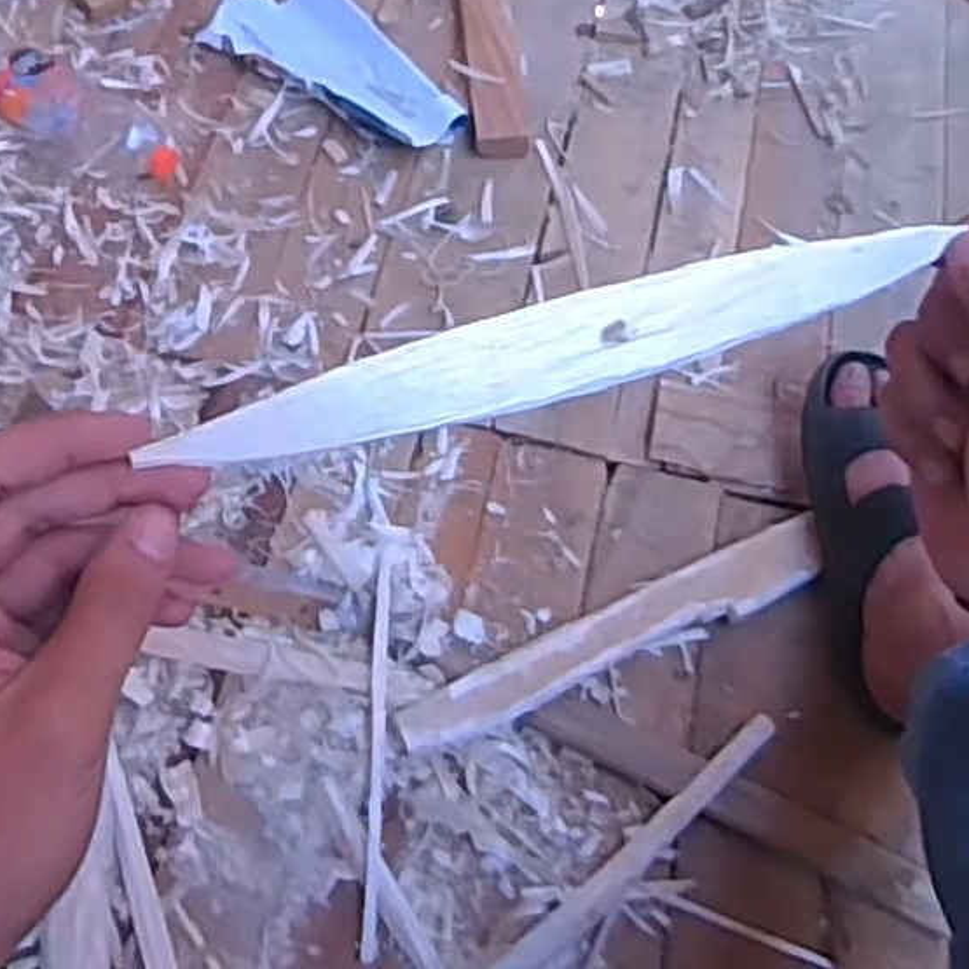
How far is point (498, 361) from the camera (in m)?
0.314
